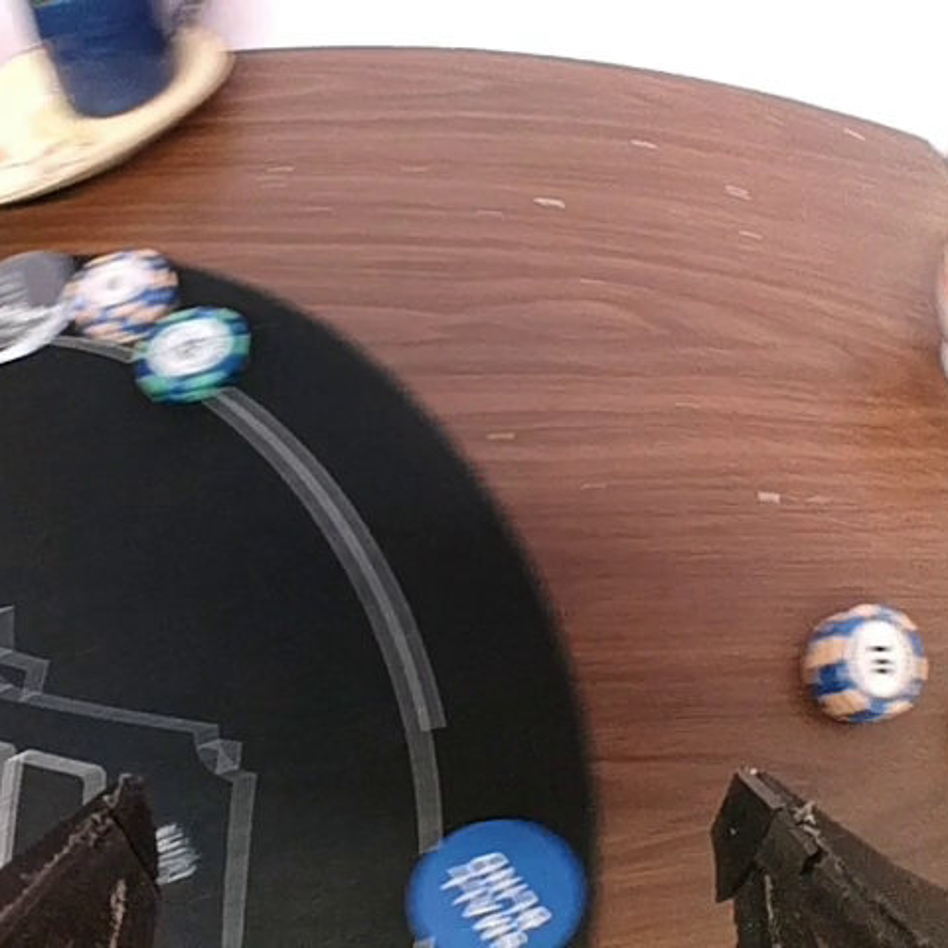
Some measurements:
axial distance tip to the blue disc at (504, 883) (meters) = 0.043
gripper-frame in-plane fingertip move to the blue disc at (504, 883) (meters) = right 0.019, down 0.090
